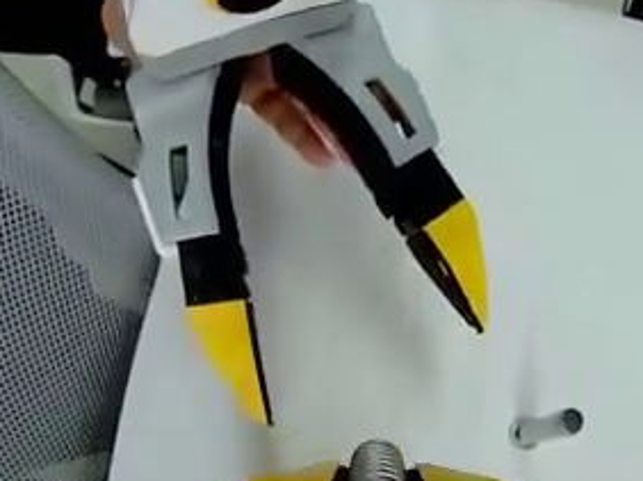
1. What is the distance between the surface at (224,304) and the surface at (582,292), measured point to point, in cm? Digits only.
21
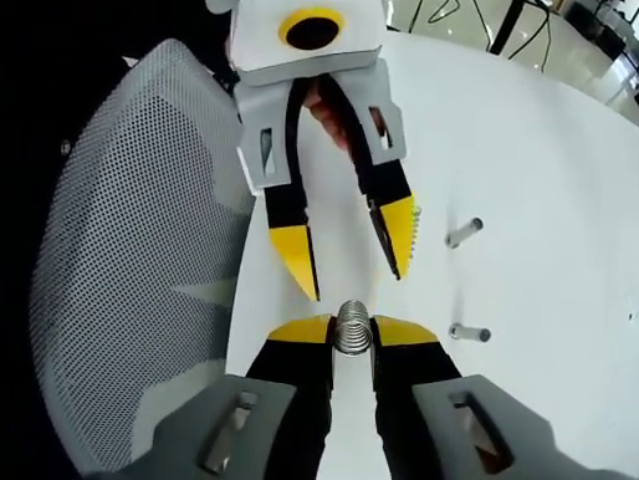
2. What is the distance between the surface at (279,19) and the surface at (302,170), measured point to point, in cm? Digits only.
21
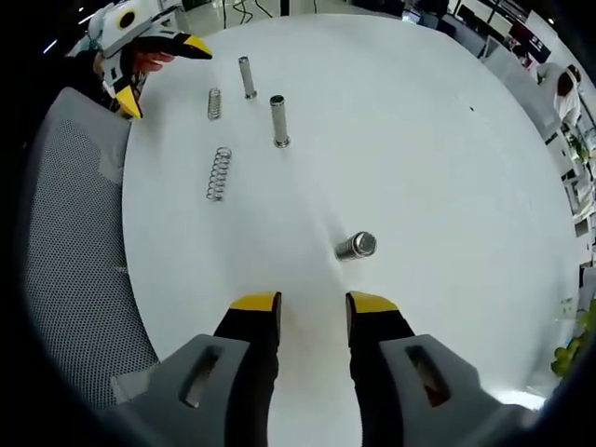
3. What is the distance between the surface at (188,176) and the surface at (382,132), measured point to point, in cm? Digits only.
23
